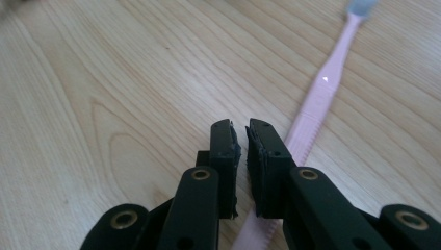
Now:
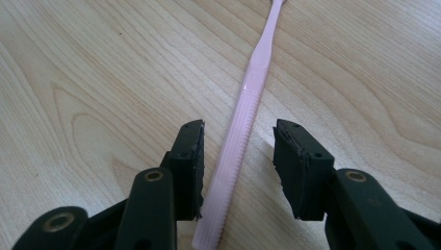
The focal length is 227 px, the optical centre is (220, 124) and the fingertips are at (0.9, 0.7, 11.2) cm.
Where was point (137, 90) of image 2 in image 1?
[185, 110]
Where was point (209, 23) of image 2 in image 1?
[267, 41]
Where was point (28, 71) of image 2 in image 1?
[67, 84]
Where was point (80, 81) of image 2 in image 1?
[121, 97]
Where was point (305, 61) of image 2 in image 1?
[382, 87]
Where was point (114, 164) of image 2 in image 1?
[156, 196]
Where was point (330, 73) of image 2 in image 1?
[416, 102]
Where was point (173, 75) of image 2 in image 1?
[226, 96]
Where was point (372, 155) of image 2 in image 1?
out of view
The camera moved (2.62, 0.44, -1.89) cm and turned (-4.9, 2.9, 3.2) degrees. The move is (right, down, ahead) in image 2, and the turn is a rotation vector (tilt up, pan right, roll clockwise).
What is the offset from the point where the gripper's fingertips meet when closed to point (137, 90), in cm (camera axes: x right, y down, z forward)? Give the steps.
Match in image 1: (185, 110)
Lens distortion: small
With the camera's turn undone = (185, 110) rotated by (4.9, -2.9, -3.2) degrees = (171, 92)
Shift in x = 171 - 137 = 34 px
Pixels from centre = 171 - 220 = -49 px
Depth = (focal length × move right - pixels from centre × move ahead) / shift = (227 × 2.62 - (-49) × (-1.89)) / 34 = (594.74 - 92.61) / 34 = 502.13 / 34 = 14.8 cm
Right of the camera = (x - centre x) × depth / focal length = (137 - 220) × 14.8 / 227 = -5.4 cm
Down from the camera = (y - centre y) × depth / focal length = (90 - 124) × 14.8 / 227 = -2.2 cm
Offset = (right, down, depth) - fingertips = (-5.4, -2.2, 14.8) - (0.9, 0.7, 11.2) = (-6.3, -2.9, 3.6) cm
Would closing now pinch that exact spot? no
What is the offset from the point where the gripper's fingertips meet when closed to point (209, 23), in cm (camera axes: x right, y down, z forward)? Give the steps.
Match in image 1: (267, 41)
Lens distortion: small
With the camera's turn undone = (267, 41) rotated by (4.9, -2.9, -3.2) degrees = (251, 17)
Shift in x = 251 - 209 = 42 px
Pixels from centre = 251 - 220 = 31 px
Depth = (focal length × move right - pixels from centre × move ahead) / shift = (227 × 2.62 - 31 × (-1.89)) / 42 = (594.74 - (-58.59)) / 42 = 653.33 / 42 = 15.6 cm
Right of the camera = (x - centre x) × depth / focal length = (209 - 220) × 15.6 / 227 = -0.8 cm
Down from the camera = (y - centre y) × depth / focal length = (23 - 124) × 15.6 / 227 = -6.9 cm
Offset = (right, down, depth) - fingertips = (-0.8, -6.9, 15.6) - (0.9, 0.7, 11.2) = (-1.7, -7.6, 4.4) cm
Would closing now pinch that exact spot? no
